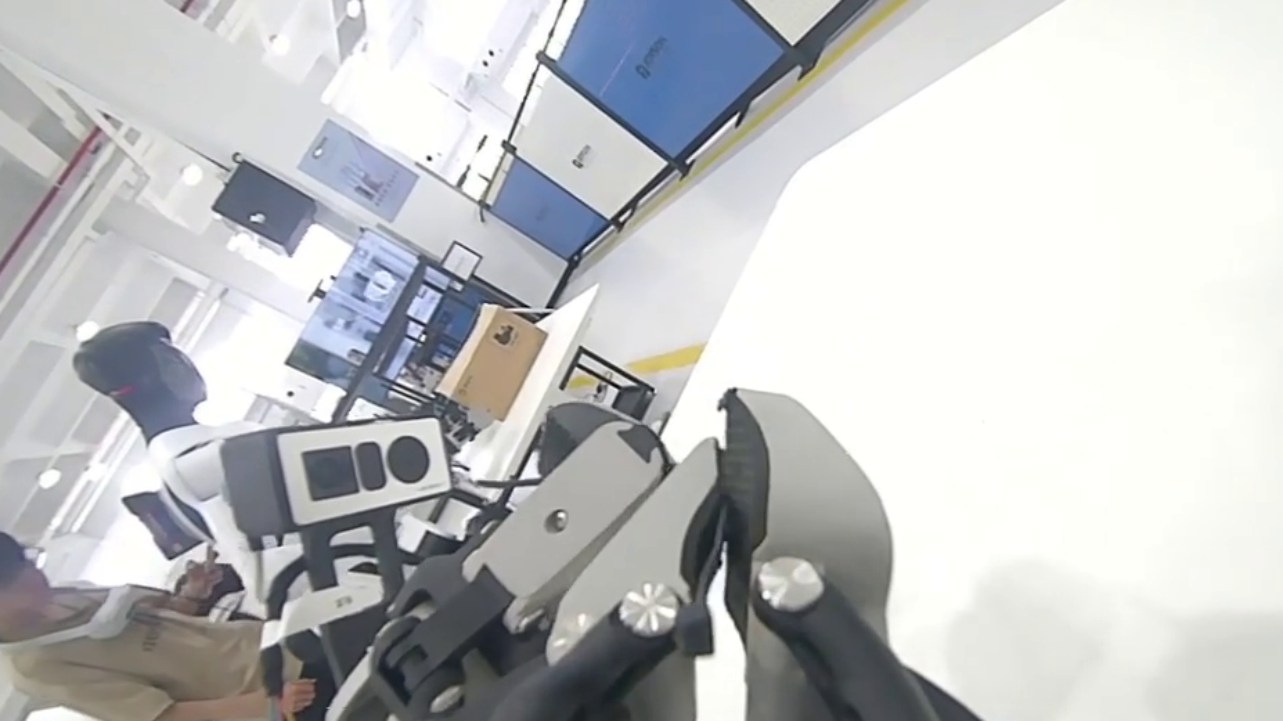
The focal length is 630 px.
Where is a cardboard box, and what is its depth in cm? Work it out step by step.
Location: (486, 375)
Opposite edges: (468, 407), (519, 317)
Span in the image = sqrt((519 - 468)^2 + (407 - 317)^2) = 103 px
Real span ≈ 28.3 cm
Distance = focal length * real span / span in the image = 630 * 28.3 / 103 = 173.1 cm
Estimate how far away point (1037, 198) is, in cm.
34.1
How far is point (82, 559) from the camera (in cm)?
471.3
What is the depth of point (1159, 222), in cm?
27.3
